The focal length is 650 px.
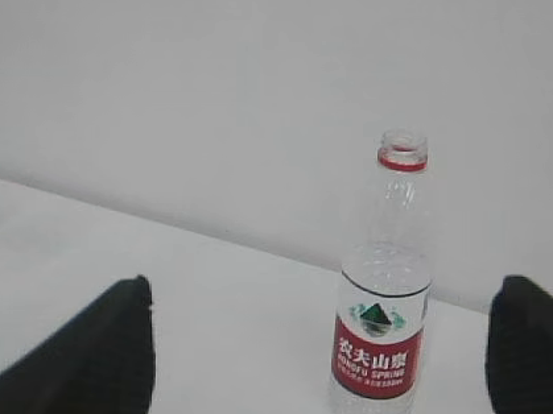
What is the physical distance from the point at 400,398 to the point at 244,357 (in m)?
0.14

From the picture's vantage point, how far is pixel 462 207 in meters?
0.58

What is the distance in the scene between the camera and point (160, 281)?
24.50 inches

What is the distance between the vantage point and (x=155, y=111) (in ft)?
2.23

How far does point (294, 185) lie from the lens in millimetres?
647

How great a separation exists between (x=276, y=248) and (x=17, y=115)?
0.34m

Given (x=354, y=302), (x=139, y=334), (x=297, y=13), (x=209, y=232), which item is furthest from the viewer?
(x=209, y=232)

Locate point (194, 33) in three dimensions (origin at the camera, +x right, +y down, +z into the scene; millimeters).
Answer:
(-78, -167, 620)

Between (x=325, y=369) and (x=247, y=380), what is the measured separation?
0.06 meters

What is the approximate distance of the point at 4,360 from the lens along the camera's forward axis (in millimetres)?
527

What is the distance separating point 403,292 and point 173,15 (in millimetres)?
362

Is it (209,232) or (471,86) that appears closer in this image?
(471,86)

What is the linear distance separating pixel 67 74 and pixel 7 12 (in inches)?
3.56

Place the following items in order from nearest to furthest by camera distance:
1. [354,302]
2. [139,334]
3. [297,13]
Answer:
1. [139,334]
2. [354,302]
3. [297,13]

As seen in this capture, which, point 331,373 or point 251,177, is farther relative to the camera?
point 251,177

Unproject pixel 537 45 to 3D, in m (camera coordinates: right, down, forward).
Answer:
(0.206, -0.127, 0.493)

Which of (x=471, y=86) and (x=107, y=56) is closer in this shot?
(x=471, y=86)

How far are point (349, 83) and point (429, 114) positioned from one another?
0.08 metres

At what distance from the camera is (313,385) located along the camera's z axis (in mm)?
511

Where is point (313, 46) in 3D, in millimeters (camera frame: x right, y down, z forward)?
(33, -144, 574)

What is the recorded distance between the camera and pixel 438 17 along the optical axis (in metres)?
0.52

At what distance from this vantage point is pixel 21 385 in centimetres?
8.7

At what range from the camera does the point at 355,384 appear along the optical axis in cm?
45.6
